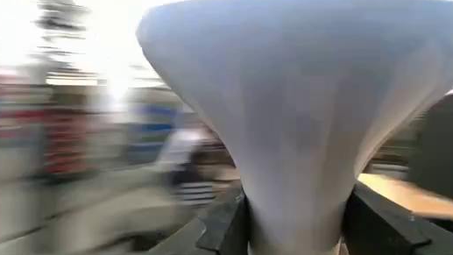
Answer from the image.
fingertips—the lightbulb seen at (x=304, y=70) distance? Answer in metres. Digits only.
0.060

